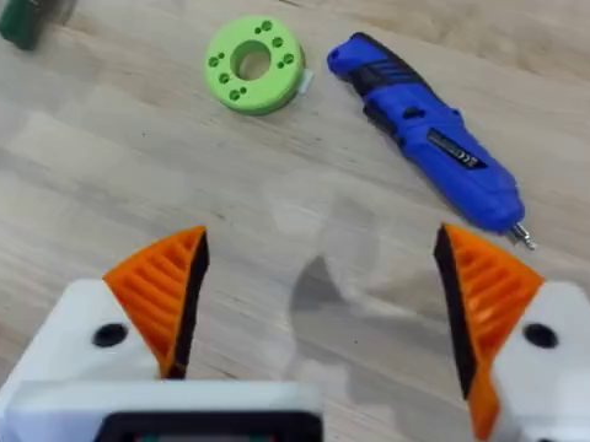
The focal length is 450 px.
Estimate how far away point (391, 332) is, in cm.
37.3
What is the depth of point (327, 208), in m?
0.394
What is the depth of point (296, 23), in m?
0.419
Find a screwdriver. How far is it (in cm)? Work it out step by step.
Location: (425, 129)
Edge pixels: (344, 41), (530, 239)
Span in pixels = sqrt((530 - 344)^2 + (239 - 41)^2) = 272 px
Actual span: about 22.3 cm
Distance from the camera = focal length * actual span / span in pixels = 450 * 22.3 / 272 = 36.9 cm
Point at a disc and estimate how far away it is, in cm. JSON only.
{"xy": [253, 64], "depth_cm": 41.8}
